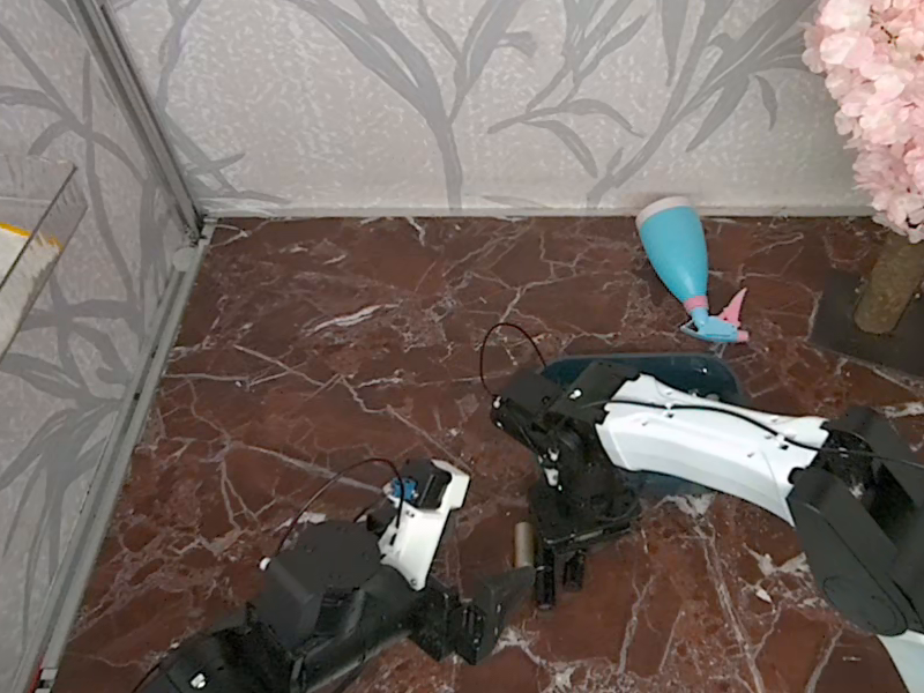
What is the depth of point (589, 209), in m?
1.269
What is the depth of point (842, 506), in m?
0.530
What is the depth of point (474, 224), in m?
1.227
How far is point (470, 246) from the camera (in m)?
1.201
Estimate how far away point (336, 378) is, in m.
1.058
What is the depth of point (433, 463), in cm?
66.4
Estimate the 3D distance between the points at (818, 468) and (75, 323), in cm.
86.4
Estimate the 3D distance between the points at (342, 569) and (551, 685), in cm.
36.7
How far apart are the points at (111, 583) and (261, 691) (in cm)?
45.1
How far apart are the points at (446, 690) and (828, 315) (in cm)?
65.2
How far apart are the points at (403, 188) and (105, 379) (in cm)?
46.4
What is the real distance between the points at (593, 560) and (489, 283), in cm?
41.0
